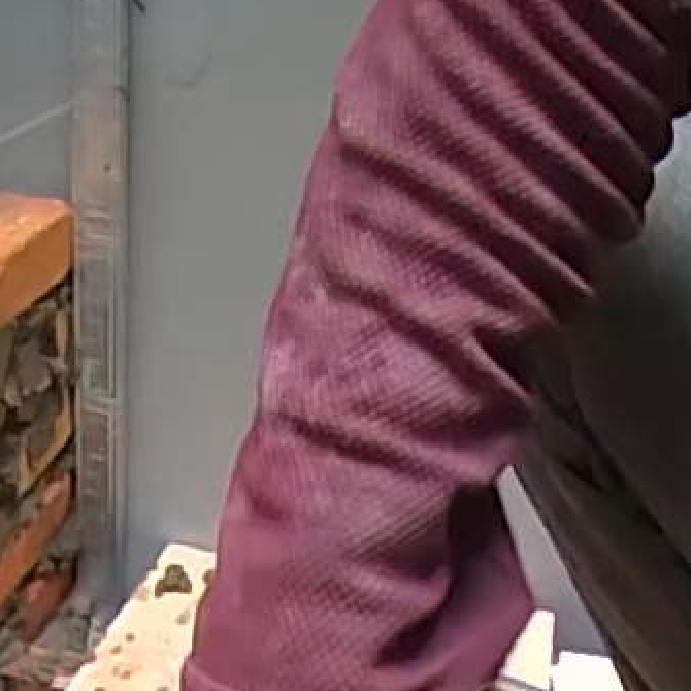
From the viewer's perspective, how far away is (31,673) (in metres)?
0.768

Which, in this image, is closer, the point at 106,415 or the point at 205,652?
the point at 205,652

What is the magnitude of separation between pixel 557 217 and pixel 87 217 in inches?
22.01

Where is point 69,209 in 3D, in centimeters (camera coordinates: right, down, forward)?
(-18.2, -9.0, 78.3)

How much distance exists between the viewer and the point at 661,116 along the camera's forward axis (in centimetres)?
28.3

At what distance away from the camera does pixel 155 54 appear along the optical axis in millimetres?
776

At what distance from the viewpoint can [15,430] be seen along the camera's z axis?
0.768m

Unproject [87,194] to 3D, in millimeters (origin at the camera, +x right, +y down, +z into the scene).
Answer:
(-168, -98, 777)

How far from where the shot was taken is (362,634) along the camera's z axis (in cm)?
24.6

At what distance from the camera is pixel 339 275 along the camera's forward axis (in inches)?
10.68

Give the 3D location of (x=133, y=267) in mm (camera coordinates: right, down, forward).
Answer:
(-144, -53, 807)

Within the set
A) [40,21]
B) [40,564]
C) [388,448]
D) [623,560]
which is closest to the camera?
[388,448]

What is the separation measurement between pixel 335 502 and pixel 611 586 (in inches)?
8.20

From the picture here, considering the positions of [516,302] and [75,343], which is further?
[75,343]

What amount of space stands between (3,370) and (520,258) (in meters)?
0.504

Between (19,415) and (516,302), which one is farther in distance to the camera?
(19,415)

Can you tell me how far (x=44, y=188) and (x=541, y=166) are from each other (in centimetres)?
58.5

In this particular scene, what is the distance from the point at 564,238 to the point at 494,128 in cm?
3.0

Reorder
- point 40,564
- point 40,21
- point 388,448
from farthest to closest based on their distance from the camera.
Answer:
point 40,564 → point 40,21 → point 388,448

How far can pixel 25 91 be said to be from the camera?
2.580ft

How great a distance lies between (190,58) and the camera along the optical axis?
775mm

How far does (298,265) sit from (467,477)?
6.5 cm

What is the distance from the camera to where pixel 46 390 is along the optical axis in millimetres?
788
